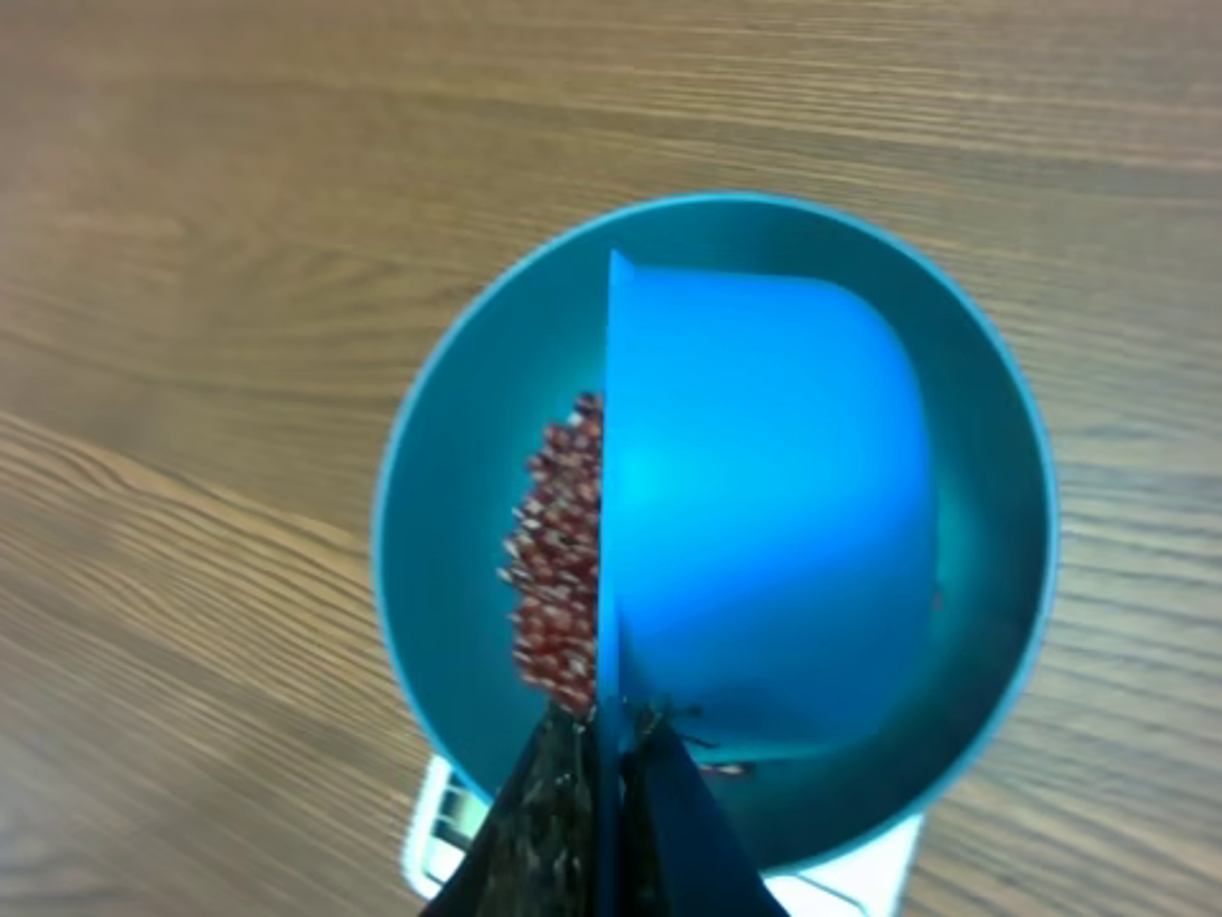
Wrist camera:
line length the bowl located at (518, 357) to the small blue scoop located at (767, 513) (centimeters) = 15.7
depth at the bowl located at (518, 357) (centimeters) = 24.8
the small blue scoop located at (767, 513) maximum length (centimeters) = 7.1
the small blue scoop located at (767, 513) z-depth (centimeters) = 10.4
